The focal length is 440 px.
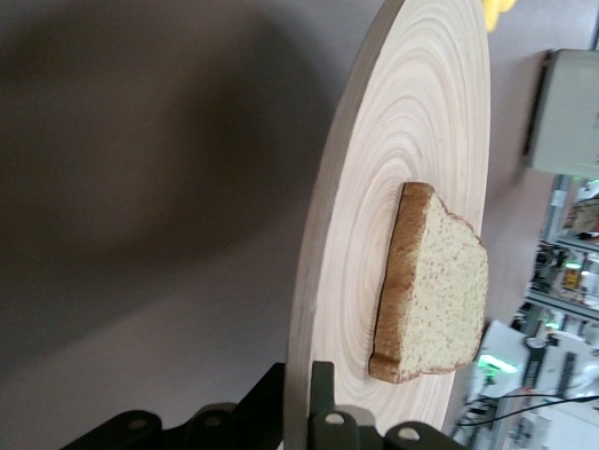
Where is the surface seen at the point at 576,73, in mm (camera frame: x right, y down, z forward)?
(527, -287, 814)

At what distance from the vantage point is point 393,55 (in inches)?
7.40

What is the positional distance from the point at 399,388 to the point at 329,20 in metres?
0.23

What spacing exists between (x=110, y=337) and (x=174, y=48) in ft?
0.44

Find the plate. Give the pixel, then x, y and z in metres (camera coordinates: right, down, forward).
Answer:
[418, 105], at (0.062, -0.062, 0.228)

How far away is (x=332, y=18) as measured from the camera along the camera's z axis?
28.4 cm

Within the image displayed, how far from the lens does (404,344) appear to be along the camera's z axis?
0.760 ft

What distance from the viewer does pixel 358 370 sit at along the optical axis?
8.87 inches

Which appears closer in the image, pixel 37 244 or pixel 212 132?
pixel 37 244

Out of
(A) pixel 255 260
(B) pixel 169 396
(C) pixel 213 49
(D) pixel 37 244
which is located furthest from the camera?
(A) pixel 255 260

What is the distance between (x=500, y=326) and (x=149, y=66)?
1.10 meters

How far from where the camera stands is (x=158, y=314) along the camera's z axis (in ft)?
0.75

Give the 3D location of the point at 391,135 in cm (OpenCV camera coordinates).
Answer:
(4.4, -4.3, 21.1)

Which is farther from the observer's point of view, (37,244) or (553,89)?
(553,89)

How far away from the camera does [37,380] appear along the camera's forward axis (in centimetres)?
18.5

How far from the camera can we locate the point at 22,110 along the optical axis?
15.9cm

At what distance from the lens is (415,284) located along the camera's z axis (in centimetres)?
23.3

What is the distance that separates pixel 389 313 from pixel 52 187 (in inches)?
6.53
